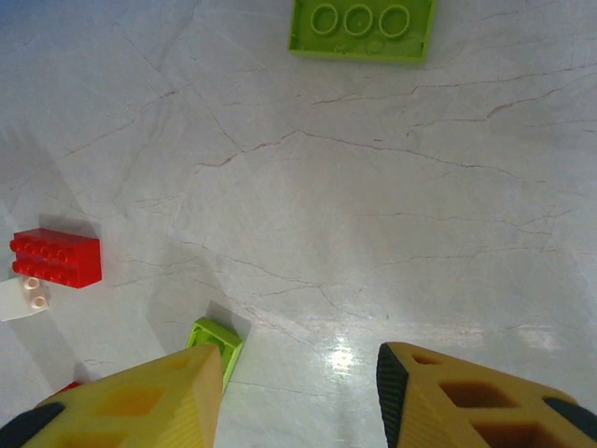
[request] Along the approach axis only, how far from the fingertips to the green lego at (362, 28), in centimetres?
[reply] About 12.1cm along the axis.
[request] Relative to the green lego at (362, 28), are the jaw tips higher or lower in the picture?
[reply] In the picture, the jaw tips appear lower than the green lego at (362, 28).
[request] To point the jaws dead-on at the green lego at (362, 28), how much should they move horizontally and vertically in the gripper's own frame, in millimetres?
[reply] Move the gripper 29mm right and 80mm up.
